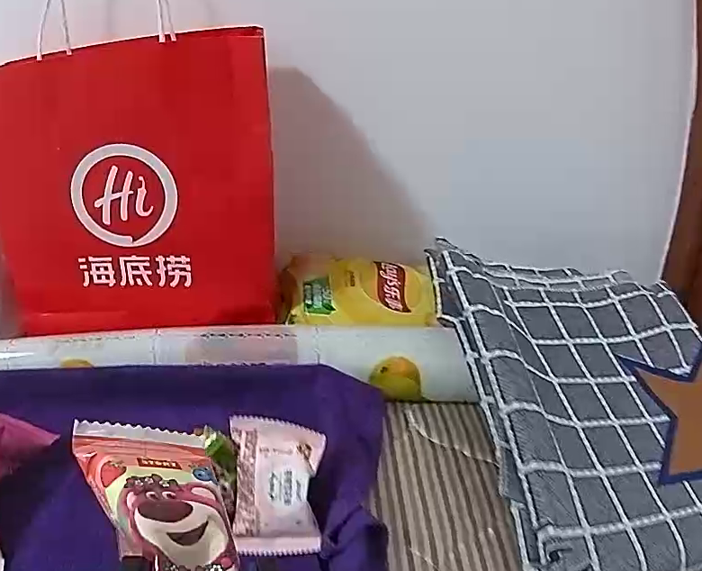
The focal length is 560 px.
distance camera to the spot at (113, 201): 15.5 inches
the spot at (508, 106) distance to camera: 20.2 inches
the spot at (84, 417) observed depth: 14.6 inches
the spot at (139, 557) distance from lens: 3.8 inches
